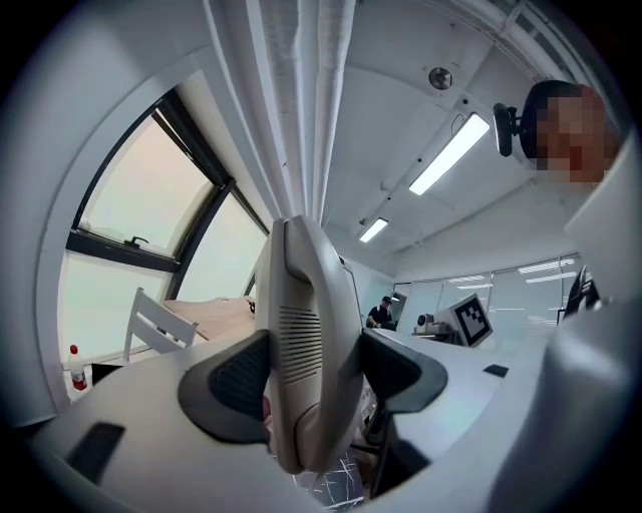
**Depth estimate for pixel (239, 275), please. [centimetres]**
Pixel (239, 275) sits about 216.1 centimetres away.

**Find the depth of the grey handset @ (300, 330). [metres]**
Somewhere near 0.096 metres.

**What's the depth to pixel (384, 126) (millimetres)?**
About 1511 millimetres from the camera.

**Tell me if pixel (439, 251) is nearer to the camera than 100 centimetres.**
no

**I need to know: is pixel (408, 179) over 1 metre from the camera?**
yes

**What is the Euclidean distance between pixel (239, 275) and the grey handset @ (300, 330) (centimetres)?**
Straight line: 238.7 centimetres.

